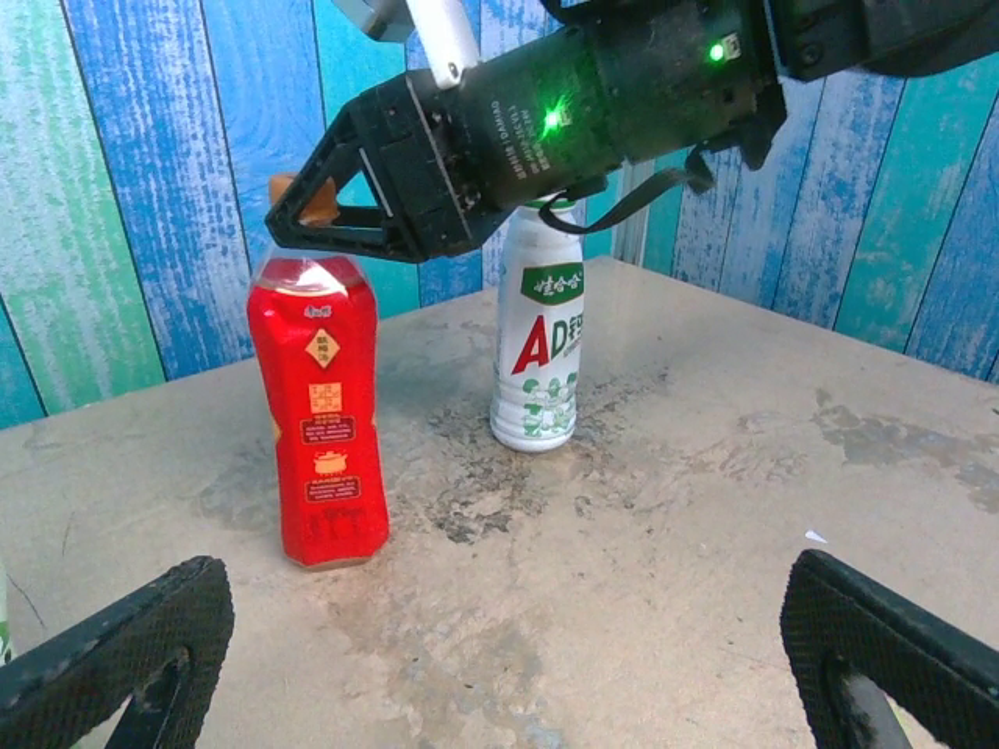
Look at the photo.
Input: Sweeping a vertical line from the image's left edge toward its right, would it reach the white bottle at (543, 336) before the red bottle at (320, 414)?
A. yes
B. no
Output: B
Input: When the red bottle at (320, 414) is spotted after the white bottle at (543, 336) during a straight side-to-side glance across the photo, toward which side, right or left, is the glance moving?
A. left
B. right
Output: A
